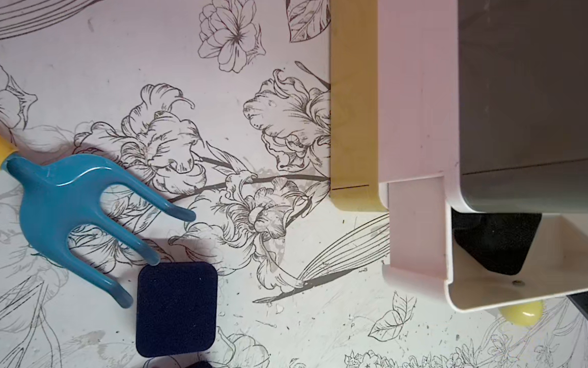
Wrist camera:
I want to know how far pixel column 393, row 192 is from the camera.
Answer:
Roughly 22.2 centimetres.
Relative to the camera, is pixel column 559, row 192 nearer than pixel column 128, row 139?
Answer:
yes
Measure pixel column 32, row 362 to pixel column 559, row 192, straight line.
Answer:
approx 31.1 centimetres
